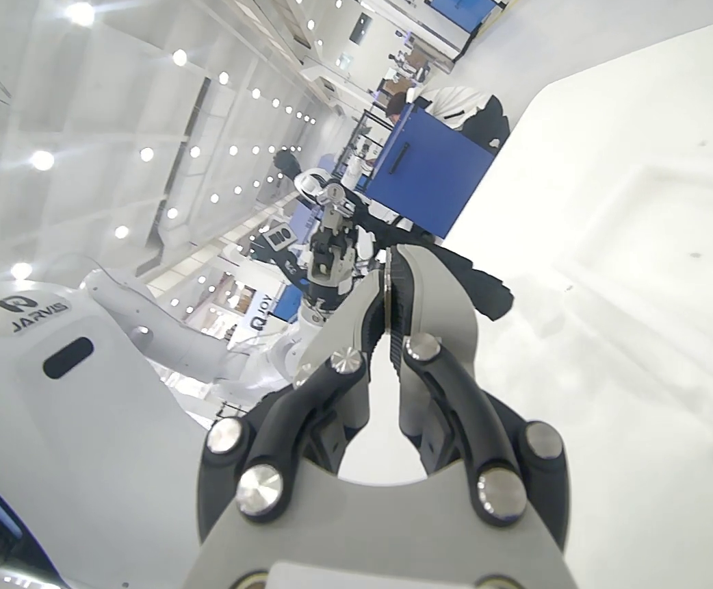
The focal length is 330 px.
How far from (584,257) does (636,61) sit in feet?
1.186

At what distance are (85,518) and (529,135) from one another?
940 millimetres

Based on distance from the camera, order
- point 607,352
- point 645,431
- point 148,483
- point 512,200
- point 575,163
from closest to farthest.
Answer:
1. point 645,431
2. point 607,352
3. point 148,483
4. point 575,163
5. point 512,200

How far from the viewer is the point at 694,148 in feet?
0.996

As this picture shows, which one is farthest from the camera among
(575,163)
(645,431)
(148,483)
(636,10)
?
(636,10)

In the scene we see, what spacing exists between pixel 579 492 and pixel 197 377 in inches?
25.83

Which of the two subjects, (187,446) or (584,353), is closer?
(584,353)

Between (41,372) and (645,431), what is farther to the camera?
(41,372)

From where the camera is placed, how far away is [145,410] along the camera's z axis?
0.437 metres

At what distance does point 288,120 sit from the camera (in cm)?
656.7

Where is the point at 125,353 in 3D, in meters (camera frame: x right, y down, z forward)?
(-0.313, 0.080, 0.456)

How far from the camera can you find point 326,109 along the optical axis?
6.601 m

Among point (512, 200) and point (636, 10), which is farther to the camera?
point (636, 10)

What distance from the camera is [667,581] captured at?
0.641 feet

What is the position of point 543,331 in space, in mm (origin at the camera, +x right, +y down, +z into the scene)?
(235, 46, 399)

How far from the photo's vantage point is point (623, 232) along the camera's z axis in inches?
13.12

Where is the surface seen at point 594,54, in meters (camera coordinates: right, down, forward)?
(1.385, -1.385, 1.666)

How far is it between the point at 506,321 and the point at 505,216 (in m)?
0.246

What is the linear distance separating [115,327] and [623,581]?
0.607m

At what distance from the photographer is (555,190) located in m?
0.501

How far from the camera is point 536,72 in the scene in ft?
7.649

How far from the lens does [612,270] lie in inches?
13.01

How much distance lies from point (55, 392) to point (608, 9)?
297.4cm
